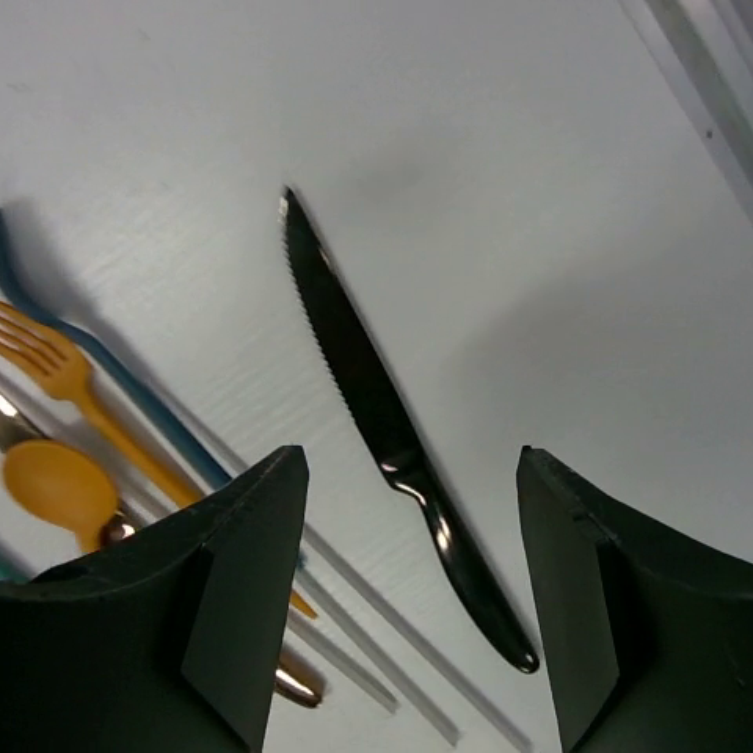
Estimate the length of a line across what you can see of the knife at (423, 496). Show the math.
Actual span ≈ 20.3 cm
Edges: (282, 222), (509, 663)
Span in the image = sqrt((509 - 282)^2 + (663 - 222)^2) = 496 px
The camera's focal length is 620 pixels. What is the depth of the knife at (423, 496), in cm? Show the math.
Distance from the camera = focal length * actual span / span in the image = 620 * 20.3 / 496 = 25.4 cm
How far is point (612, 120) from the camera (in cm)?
21.1
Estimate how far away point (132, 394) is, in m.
0.233
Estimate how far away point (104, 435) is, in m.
0.234
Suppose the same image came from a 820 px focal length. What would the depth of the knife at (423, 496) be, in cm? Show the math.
Distance from the camera = focal length * actual span / span in the image = 820 * 20.3 / 496 = 33.6 cm
